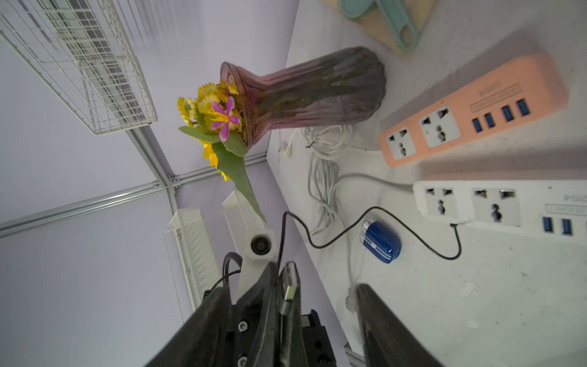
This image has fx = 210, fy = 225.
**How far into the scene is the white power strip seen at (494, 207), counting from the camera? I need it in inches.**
I'd say 8.0 inches.

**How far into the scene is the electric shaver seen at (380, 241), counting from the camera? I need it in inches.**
I'd say 14.2 inches.

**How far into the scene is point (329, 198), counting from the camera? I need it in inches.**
I'd say 19.0 inches.

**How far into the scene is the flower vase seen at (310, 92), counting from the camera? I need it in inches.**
I'd say 10.6 inches.

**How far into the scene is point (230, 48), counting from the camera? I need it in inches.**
I'd say 18.5 inches.

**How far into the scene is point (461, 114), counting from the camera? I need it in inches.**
I'd say 8.0 inches.

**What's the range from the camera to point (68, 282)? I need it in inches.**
I'd say 23.8 inches.

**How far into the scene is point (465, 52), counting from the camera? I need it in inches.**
Depth: 8.3 inches.

